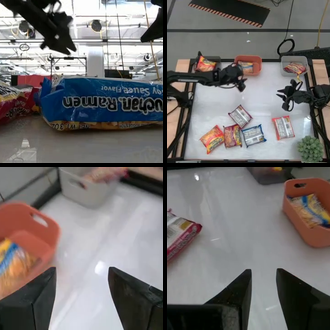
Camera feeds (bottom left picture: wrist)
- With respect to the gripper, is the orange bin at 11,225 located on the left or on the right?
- Left
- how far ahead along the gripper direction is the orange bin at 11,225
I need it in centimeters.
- ~22.2 centimeters
